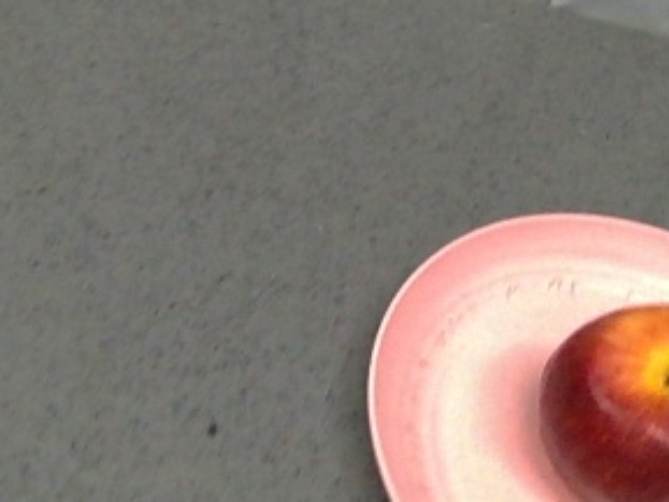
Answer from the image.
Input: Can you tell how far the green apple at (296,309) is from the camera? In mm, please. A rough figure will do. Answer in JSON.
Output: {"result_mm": null}
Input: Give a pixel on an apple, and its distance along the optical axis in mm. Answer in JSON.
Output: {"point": [649, 403], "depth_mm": 331}
